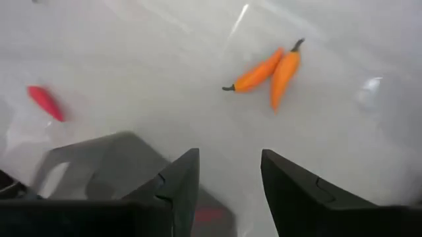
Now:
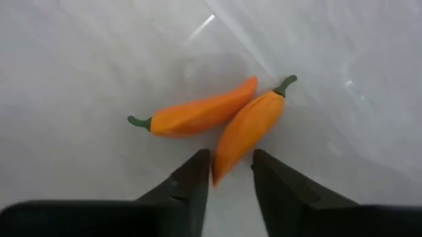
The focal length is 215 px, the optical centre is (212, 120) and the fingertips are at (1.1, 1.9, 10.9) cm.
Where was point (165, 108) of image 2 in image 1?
[238, 77]
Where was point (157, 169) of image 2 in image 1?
[245, 113]
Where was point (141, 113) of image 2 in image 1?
[227, 83]
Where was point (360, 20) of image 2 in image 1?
out of view
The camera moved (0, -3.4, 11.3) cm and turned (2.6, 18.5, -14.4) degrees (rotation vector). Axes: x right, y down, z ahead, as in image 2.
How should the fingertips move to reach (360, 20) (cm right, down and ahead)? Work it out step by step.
Same point in image 1: out of view, so can't triangulate
Depth ≈ 9.3 cm
Right of the camera = (x - centre x) × depth / focal length = (360 - 212) × 9.3 / 215 = 6.4 cm
Down from the camera = (y - centre y) × depth / focal length = (20 - 120) × 9.3 / 215 = -4.3 cm
From the fingertips = (right, down, depth) - fingertips = (6.4, -4.3, 9.3) - (1.1, 1.9, 10.9) = (5.3, -6.2, -1.6) cm
If I closed now, would that point be between the fingertips? no
